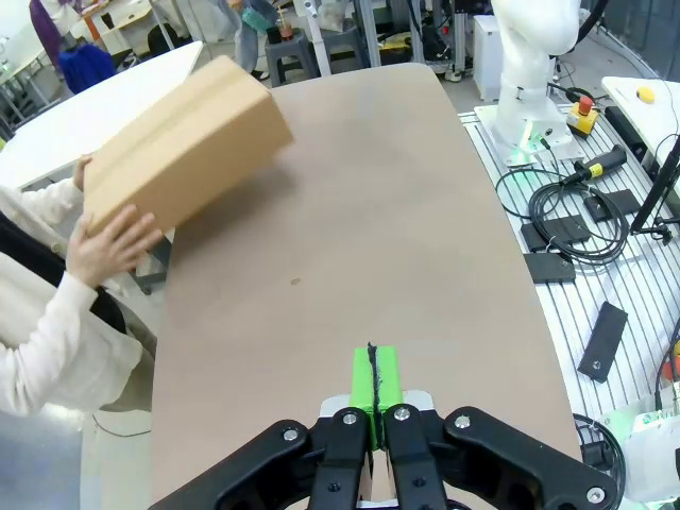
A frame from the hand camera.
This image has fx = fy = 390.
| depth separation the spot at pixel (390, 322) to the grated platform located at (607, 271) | 11.8 cm. |
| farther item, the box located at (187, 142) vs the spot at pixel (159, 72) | The spot at pixel (159, 72). |
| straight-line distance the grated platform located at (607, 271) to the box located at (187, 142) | 79.8 cm. |
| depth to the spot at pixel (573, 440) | 39.4 cm. |
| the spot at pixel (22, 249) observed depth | 47.1 cm. |
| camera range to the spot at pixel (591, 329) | 60.3 cm. |
